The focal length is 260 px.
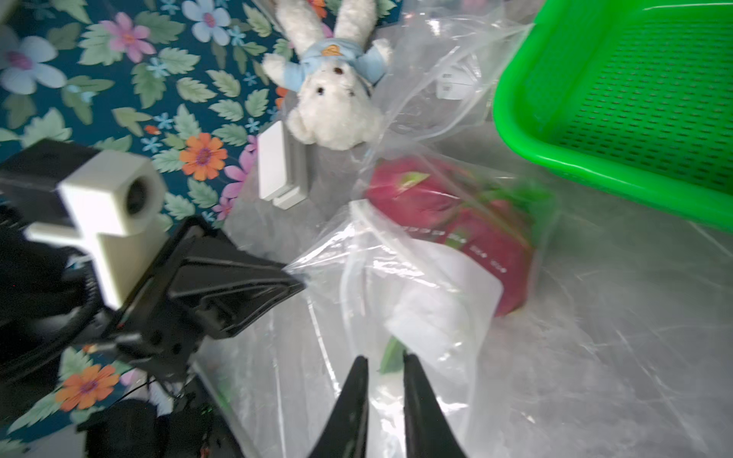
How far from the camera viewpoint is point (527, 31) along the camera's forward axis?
0.751 ft

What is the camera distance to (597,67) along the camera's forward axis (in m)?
0.284

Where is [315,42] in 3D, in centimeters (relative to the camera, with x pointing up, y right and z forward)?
(31.1, -11.1, 47.0)

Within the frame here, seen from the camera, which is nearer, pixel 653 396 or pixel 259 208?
pixel 653 396

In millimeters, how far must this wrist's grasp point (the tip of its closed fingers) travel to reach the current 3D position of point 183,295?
140

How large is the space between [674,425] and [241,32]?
88.1 cm

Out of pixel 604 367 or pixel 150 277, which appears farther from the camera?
pixel 604 367

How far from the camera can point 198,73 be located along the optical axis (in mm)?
567

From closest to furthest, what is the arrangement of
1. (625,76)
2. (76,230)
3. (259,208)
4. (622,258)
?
(76,230) < (622,258) < (625,76) < (259,208)

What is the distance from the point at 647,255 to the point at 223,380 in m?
0.591

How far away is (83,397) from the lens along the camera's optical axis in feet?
1.848

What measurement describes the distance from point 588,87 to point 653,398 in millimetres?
279

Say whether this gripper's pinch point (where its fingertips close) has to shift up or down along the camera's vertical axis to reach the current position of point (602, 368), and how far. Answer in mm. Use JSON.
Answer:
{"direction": "down", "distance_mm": 62}

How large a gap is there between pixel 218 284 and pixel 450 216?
0.173 m

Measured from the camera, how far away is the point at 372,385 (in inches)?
6.14

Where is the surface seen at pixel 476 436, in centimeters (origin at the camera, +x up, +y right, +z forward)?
(-18.7, 9.5, 24.2)

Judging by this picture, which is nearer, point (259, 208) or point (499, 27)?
point (499, 27)

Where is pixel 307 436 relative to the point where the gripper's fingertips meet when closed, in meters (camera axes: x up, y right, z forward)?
(-0.205, -0.088, 0.235)

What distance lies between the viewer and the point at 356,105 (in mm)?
385

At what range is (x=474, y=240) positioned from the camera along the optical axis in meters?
0.192

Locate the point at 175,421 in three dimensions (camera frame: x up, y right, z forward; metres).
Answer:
(-0.278, -0.304, 0.388)

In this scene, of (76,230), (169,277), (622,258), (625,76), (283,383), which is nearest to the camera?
(76,230)

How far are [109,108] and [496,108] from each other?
2.205 ft

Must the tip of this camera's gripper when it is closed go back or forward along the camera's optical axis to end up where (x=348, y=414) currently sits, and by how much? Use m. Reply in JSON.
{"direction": "back", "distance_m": 0.029}

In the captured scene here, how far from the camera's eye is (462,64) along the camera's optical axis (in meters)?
0.255

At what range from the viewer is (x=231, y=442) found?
1.253ft

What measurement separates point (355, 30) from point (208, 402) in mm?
658
